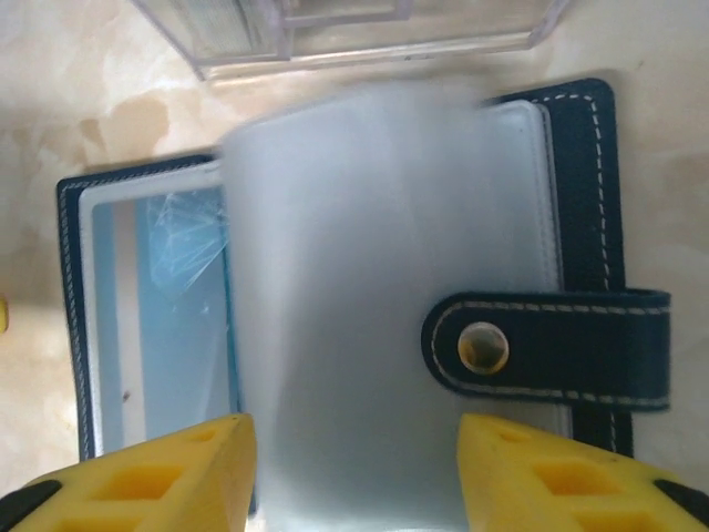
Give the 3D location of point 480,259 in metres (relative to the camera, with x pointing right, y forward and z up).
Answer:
(0.025, 0.089, 0.002)

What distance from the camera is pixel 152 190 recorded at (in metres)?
0.123

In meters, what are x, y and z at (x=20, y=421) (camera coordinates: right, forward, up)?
(-0.127, 0.164, -0.057)

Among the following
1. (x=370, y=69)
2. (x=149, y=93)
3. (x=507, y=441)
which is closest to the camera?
(x=507, y=441)

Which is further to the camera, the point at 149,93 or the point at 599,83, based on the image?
the point at 149,93

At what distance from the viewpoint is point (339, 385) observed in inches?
3.80

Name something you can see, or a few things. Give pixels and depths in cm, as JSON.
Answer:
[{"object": "blue card", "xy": [167, 321], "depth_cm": 12.0}]

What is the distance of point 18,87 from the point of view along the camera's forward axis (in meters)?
0.160

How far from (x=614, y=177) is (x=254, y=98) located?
0.303 feet

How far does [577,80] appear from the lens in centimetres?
9.1

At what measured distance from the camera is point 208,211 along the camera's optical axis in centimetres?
11.5

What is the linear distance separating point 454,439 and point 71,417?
13.7cm

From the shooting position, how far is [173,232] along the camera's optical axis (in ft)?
0.391

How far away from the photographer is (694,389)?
85mm

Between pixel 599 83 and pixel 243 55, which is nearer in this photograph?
pixel 599 83

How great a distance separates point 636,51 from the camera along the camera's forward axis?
0.087 metres

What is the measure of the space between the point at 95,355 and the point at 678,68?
6.42 inches

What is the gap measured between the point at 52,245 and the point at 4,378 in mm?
59
